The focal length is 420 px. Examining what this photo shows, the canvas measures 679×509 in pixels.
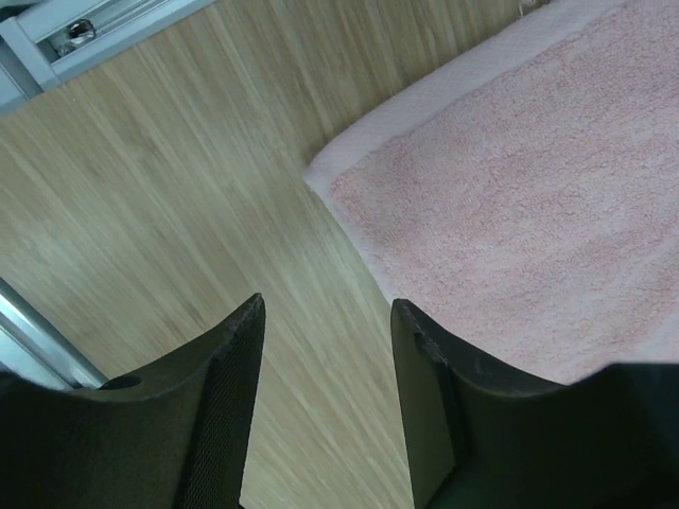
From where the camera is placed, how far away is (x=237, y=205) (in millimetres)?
188

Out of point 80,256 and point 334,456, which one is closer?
point 80,256

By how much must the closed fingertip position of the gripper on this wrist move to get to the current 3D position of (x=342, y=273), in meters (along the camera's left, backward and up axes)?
(-0.004, -0.058, 0.010)

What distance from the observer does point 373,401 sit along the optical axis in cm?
25.9

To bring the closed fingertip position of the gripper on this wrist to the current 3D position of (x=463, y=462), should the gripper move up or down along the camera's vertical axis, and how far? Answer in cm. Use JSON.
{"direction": "down", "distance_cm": 1.7}

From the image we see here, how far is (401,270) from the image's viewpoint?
207 millimetres

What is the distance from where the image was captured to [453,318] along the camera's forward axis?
223mm

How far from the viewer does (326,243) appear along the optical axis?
0.651 feet

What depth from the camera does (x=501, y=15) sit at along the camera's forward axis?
0.483ft

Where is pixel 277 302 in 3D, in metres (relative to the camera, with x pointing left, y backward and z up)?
(0.033, -0.218, -0.024)

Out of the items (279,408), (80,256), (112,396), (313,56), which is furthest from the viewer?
(279,408)

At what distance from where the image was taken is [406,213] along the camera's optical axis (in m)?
0.19

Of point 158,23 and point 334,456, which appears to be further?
point 334,456

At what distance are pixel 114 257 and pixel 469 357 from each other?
0.18 metres

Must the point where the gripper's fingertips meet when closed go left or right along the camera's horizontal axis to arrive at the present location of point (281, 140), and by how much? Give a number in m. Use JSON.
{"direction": "left", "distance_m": 0.021}

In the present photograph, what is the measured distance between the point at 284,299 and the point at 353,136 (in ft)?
0.30

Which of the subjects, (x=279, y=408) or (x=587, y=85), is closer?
(x=587, y=85)

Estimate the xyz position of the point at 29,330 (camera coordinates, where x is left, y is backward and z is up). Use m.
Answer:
(0.172, -0.227, -0.041)

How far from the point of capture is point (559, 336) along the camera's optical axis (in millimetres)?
231

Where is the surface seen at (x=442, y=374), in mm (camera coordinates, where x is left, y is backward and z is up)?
(-21, -84, -24)

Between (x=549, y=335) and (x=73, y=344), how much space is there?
26.8cm

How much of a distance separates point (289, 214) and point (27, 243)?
0.424 feet

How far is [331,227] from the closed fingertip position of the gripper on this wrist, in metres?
0.06

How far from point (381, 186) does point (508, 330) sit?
0.370ft

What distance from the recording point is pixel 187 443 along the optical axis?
6.9 centimetres

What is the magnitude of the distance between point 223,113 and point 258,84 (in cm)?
1.9

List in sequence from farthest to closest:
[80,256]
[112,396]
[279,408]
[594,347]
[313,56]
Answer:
1. [279,408]
2. [594,347]
3. [80,256]
4. [313,56]
5. [112,396]
